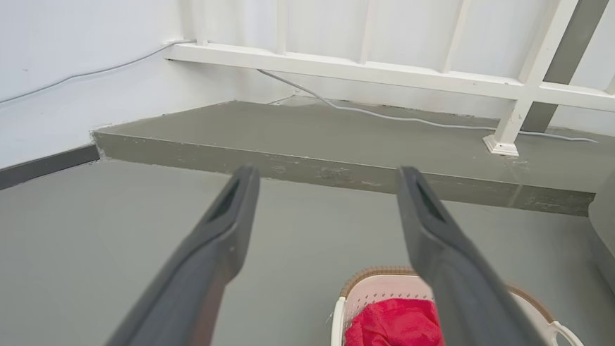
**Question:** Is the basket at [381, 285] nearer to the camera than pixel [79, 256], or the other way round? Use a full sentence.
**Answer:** Of pixel [79, 256] and the basket at [381, 285], the shallower in depth is the basket at [381, 285].

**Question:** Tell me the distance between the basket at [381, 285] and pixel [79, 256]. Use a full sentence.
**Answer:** The basket at [381, 285] and pixel [79, 256] are 54.5 centimeters apart.

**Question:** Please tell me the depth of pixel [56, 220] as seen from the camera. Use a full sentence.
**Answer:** The depth of pixel [56, 220] is 70.1 centimeters.

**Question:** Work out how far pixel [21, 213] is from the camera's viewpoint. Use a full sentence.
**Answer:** The camera sees pixel [21, 213] at a depth of 71.0 centimeters.

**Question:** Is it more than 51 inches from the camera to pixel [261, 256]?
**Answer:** No.

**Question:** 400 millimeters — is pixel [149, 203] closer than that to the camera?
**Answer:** No.

